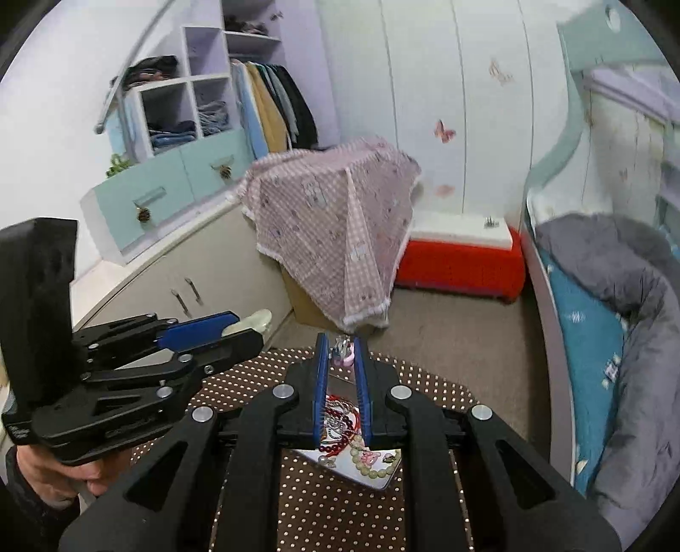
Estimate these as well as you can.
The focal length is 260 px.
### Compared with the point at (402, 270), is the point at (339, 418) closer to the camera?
Yes

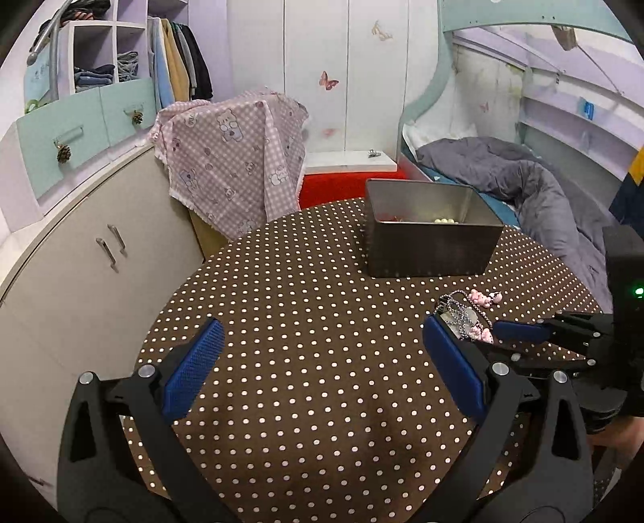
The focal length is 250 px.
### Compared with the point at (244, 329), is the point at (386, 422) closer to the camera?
Yes

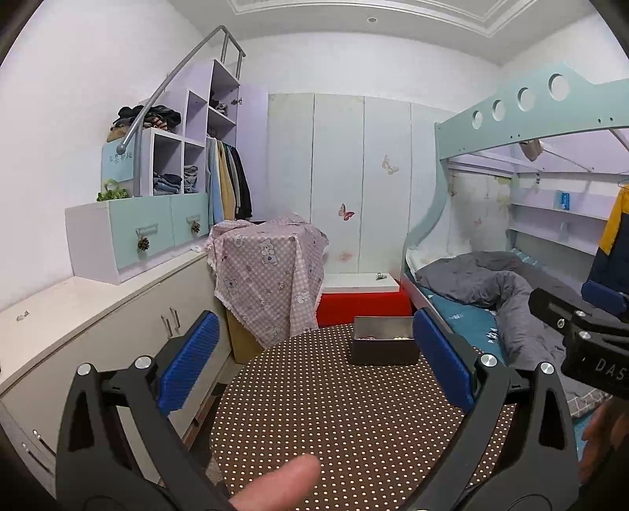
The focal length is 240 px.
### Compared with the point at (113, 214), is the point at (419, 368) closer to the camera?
Yes

